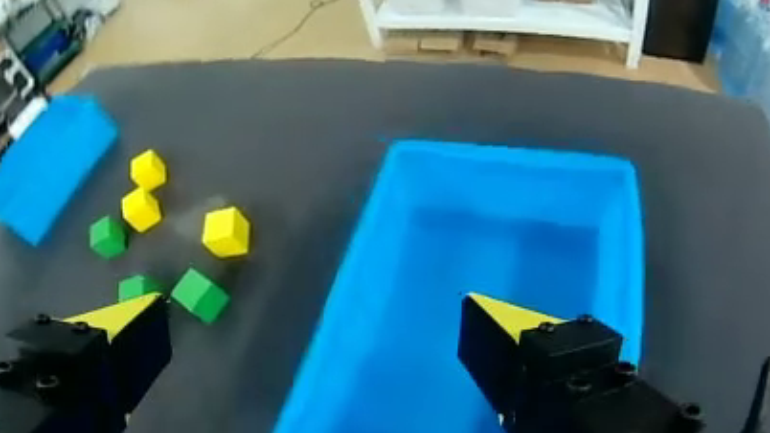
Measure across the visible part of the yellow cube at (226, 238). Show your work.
Actual span ~ 4.4 cm
Opposite edges: (226, 207), (226, 257)
Span in the image = 257 - 207 = 50 px
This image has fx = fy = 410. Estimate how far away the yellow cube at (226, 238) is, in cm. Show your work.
Distance = focal length * actual span / span in the image = 410 * 4.4 / 50 = 36.1 cm
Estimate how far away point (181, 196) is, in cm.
42.3
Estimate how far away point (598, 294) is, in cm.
22.0
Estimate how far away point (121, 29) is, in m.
3.377
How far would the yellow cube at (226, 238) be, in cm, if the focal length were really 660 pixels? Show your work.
Distance = focal length * actual span / span in the image = 660 * 4.4 / 50 = 58.1 cm
